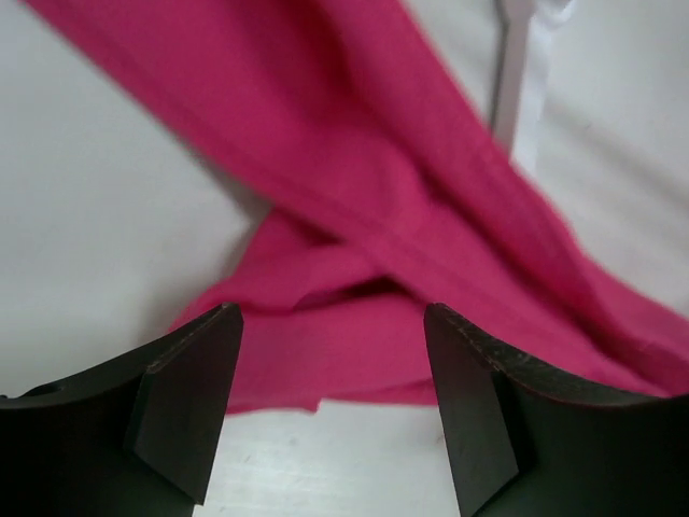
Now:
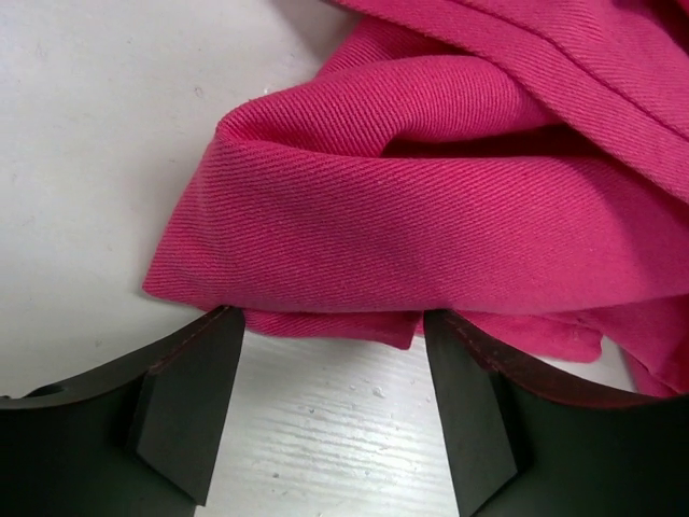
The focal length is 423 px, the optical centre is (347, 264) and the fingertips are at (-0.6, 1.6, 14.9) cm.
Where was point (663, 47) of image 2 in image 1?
[454, 229]
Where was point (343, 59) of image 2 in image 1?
[267, 241]
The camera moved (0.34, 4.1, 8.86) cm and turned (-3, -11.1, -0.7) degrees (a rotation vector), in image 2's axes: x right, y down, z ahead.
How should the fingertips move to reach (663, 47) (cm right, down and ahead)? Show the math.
Match in image 1: (454, 229)
Lens distortion: small
Without the rotation = (454, 229) rotated by (3, 11.1, 0.7) degrees = (548, 205)
Shift in y = 205 - 47 = 158 px
Pixels from centre = 205 - 264 = -59 px
Depth = (focal length * move down - pixels from centre * move ahead) / shift = (423 * 4.1 - (-59) * 8.86) / 158 = (1734.3 - (-522.74)) / 158 = 2257.04 / 158 = 14.3 cm
Right of the camera: about 10.9 cm
Down from the camera: about -7.5 cm
Offset = (right, down, depth) - fingertips = (10.9, -7.5, 14.3) - (-0.6, 1.6, 14.9) = (11.5, -9.1, -0.6) cm
If I closed now, would that point be between the fingertips? no
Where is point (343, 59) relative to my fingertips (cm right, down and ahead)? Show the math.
Match in image 1: (267, 241)
Lens distortion: small
Without the rotation = (267, 241) rotated by (3, 11.1, 0.7) degrees = (350, 219)
Shift in y = 219 - 59 = 160 px
Pixels from centre = 219 - 264 = -45 px
Depth = (focal length * move down - pixels from centre * move ahead) / shift = (423 * 4.1 - (-45) * 8.86) / 160 = (1734.3 - (-398.7)) / 160 = 2133 / 160 = 13.3 cm
Right of the camera = (x - centre x) * depth / focal length = (343 - 347) * 13.3 / 423 = -0.1 cm
Down from the camera = (y - centre y) * depth / focal length = (59 - 264) * 13.3 / 423 = -6.4 cm
Offset = (right, down, depth) - fingertips = (-0.1, -6.4, 13.3) - (-0.6, 1.6, 14.9) = (0.5, -8.0, -1.6) cm
If I closed now, would that point be between the fingertips? no
